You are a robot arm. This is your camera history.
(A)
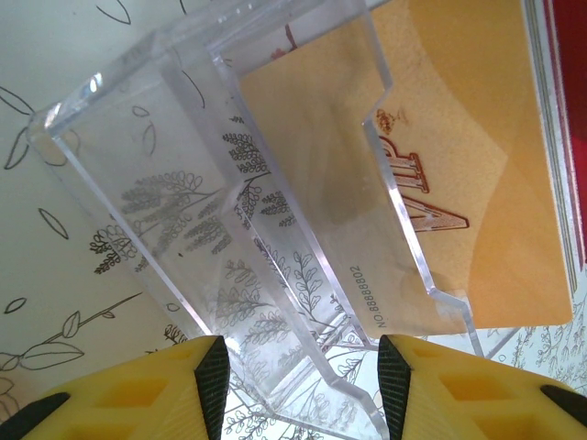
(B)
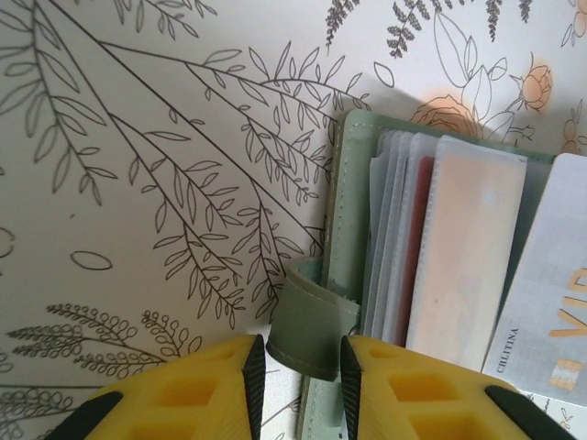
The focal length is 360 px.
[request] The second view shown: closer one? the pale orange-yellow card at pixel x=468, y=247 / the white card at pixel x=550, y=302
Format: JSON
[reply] {"answer": "pale orange-yellow card"}
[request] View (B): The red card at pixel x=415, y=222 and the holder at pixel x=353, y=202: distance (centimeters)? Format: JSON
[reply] {"answer_cm": 1.8}
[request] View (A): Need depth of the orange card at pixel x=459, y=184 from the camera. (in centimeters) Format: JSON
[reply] {"answer_cm": 7.7}
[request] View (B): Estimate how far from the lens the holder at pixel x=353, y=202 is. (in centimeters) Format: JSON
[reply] {"answer_cm": 10.2}
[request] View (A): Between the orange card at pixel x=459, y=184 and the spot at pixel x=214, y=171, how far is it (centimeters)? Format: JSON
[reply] {"answer_cm": 6.3}
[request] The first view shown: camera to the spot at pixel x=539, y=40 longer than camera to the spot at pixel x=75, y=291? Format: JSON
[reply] {"answer": false}
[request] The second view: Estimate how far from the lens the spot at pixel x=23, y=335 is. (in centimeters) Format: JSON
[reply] {"answer_cm": 7.2}
